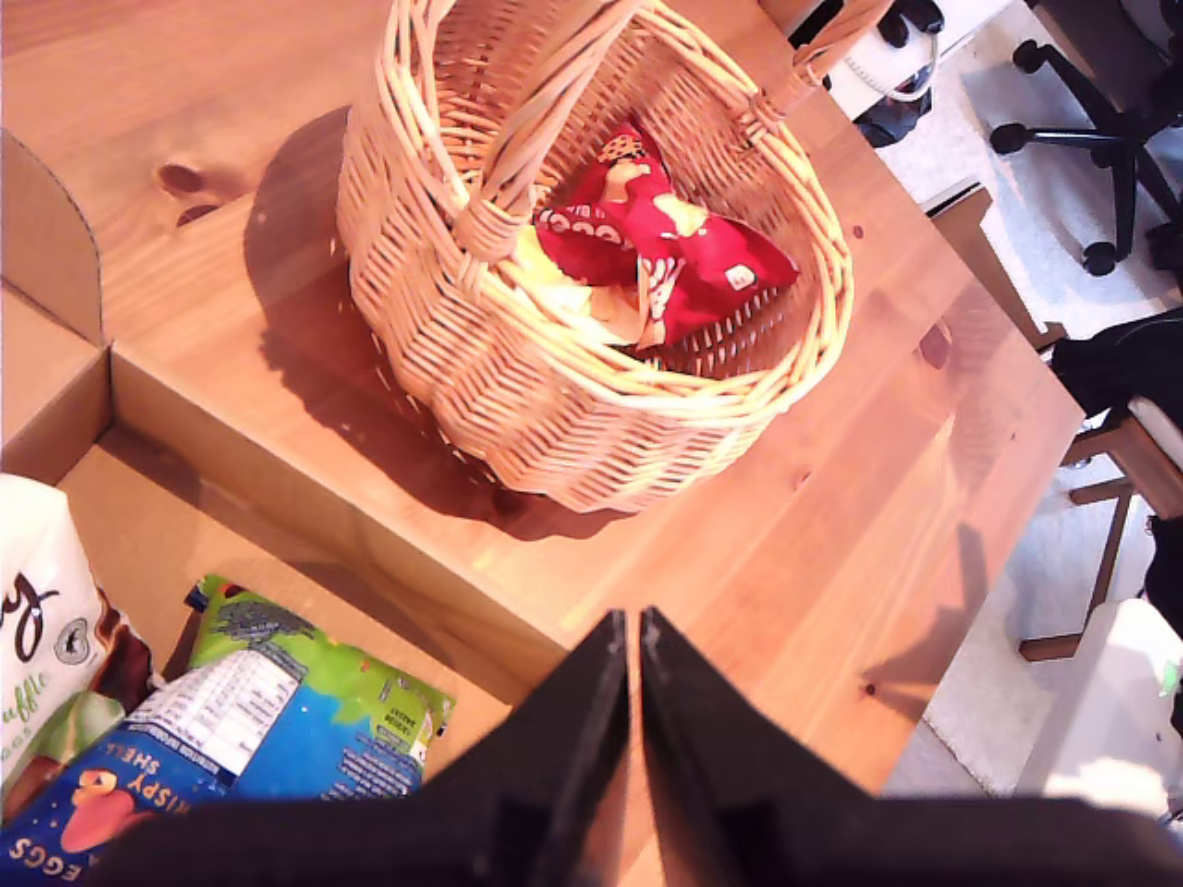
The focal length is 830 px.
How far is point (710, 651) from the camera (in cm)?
40.2
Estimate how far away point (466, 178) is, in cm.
39.8
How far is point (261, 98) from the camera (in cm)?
38.2
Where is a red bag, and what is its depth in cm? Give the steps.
Pixel: (670, 235)
Edges: (583, 174), (729, 318)
Apparent size = √((729 - 583)² + (318 - 174)²) = 205 px
True size ≈ 9.3 cm
Depth = focal length · true size / apparent size = 830 · 9.3 / 205 = 37.7 cm
